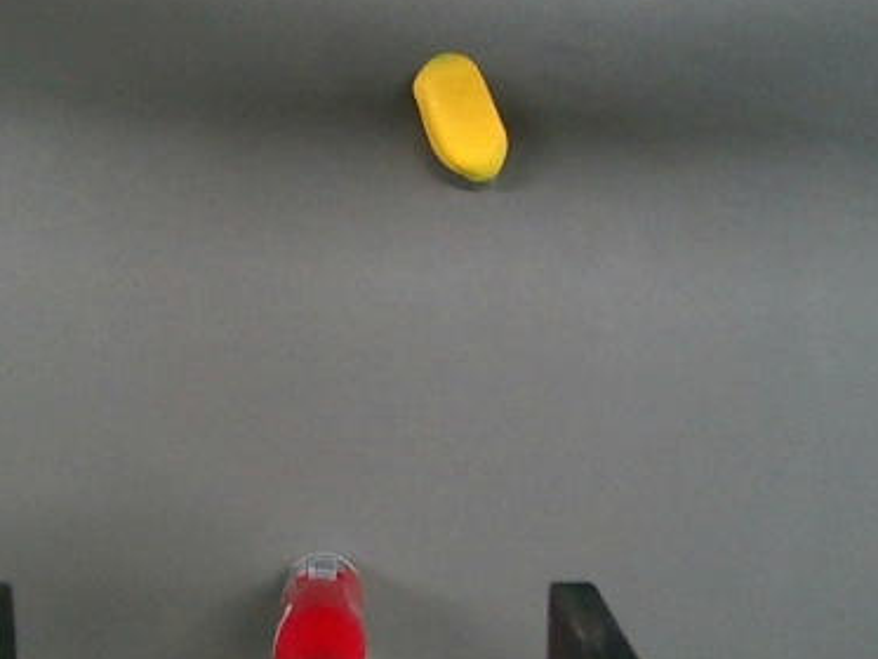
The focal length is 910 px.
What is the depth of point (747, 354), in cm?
61.4
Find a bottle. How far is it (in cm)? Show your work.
Pixel: (321, 634)
Edges: (274, 648), (366, 648)
Span in the image = 366 - 274 = 92 px
True span ≈ 5.1 cm
Depth = focal length · true span / span in the image = 910 · 5.1 / 92 = 50.4 cm
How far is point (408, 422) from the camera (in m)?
0.612
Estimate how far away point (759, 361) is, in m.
0.614
